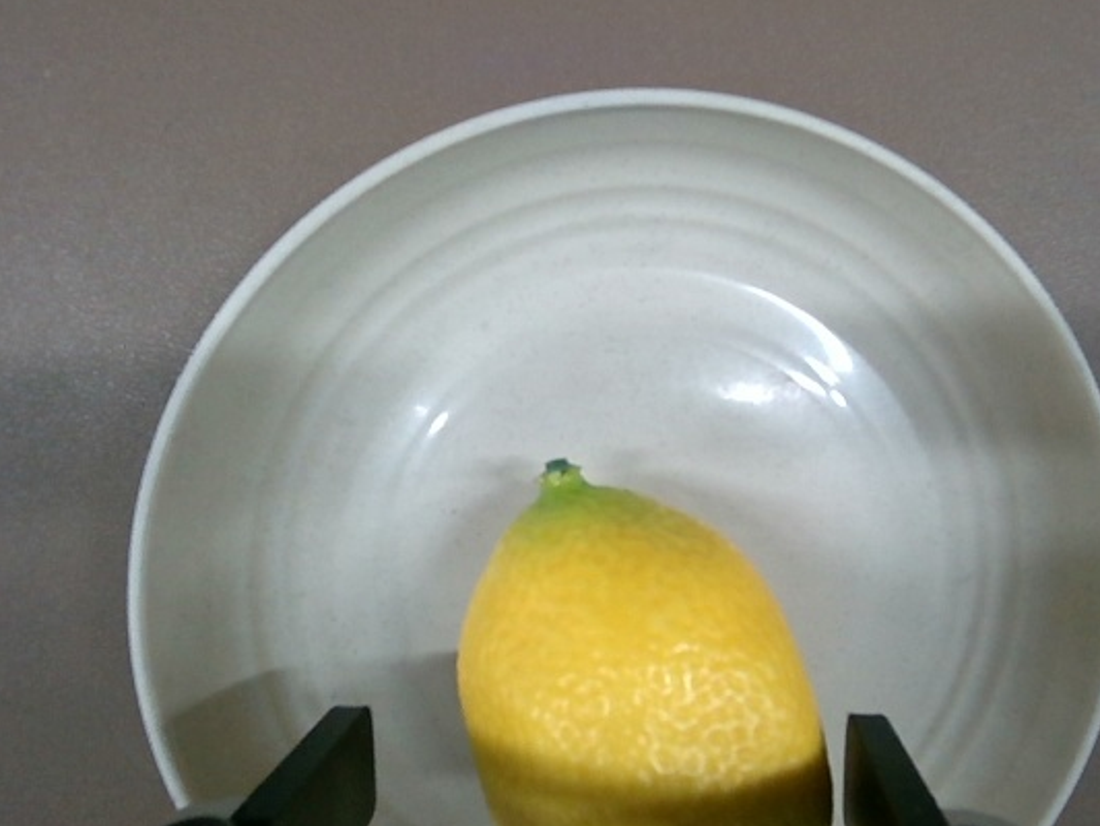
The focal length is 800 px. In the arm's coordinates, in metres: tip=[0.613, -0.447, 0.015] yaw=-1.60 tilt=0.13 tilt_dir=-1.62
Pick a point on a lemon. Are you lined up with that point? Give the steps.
Lemon: pixel (642, 713)
Spot straight below the gripper: (610, 751)
Gap right in the image ~ 0.002 m
Gap up in the image ~ 0.027 m
Image right, in the arm's axes = (cos(yaw), sin(yaw)) = (cos(-1.60), sin(-1.60)) = (-0.029, -1.000)
Image up, in the arm's axes = (-sin(yaw), cos(yaw)) = (1.000, -0.029)
Move = gap right * image right + gap up * image up = 0.002 * (-0.029, -1.000) + 0.027 * (1.000, -0.029) = (0.027, -0.003) m
Goal = tip + move = (0.613, -0.447) + (0.027, -0.003) = (0.640, -0.450) m
Length of the move = sqrt(0.027**2 + (-0.003)**2) = 0.027 m
Lined up (within 0.02 m)? 0.027 >= 0.02, so no
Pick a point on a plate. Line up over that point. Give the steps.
Plate: pixel (702, 296)
Spot straight below the gripper: (610, 751)
Gap right in the image ~ 0.020 m
Gap up in the image ~ 0.092 m
Image right, in the arm's axes = (cos(yaw), sin(yaw)) = (cos(-1.60), sin(-1.60)) = (-0.029, -1.000)
Image up, in the arm's axes = (-sin(yaw), cos(yaw)) = (1.000, -0.029)
Move = gap right * image right + gap up * image up = 0.020 * (-0.029, -1.000) + 0.092 * (1.000, -0.029) = (0.091, -0.023) m
Goal = tip + move = (0.613, -0.447) + (0.091, -0.023) = (0.704, -0.470) m
Length of the move = sqrt(0.091**2 + (-0.023)**2) = 0.094 m
Already lined up (within 0.02 m)? 0.094 >= 0.02, so no
